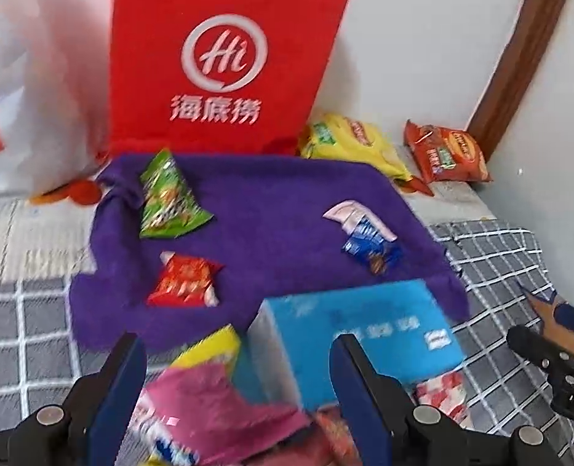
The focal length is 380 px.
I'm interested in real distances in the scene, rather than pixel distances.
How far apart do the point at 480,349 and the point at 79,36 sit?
568 millimetres

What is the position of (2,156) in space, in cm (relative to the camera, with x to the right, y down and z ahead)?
(-26.0, -7.5, 27.4)

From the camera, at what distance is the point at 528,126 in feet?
2.049

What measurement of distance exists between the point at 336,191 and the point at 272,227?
0.118m

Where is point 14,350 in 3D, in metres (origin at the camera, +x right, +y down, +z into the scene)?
(-0.200, 0.088, 0.218)

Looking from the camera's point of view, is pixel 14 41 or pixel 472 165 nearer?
pixel 14 41

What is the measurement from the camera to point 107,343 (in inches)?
9.63

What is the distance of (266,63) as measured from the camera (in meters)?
0.364

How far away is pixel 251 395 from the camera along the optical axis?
261mm

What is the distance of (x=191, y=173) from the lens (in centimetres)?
41.0

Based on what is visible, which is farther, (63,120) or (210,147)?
(210,147)

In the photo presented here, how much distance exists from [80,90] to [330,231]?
321 millimetres

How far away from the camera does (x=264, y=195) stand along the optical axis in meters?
0.437

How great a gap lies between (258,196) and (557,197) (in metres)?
0.572

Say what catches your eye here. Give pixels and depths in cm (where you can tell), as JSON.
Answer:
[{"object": "purple towel", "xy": [275, 235], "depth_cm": 39.3}, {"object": "blue box", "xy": [367, 340]}, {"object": "red paper bag", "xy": [226, 45], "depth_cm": 33.7}]

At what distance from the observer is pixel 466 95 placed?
656 millimetres

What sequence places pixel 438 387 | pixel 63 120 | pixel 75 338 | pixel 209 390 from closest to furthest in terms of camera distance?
pixel 209 390
pixel 75 338
pixel 438 387
pixel 63 120

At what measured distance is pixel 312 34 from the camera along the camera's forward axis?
35.3cm
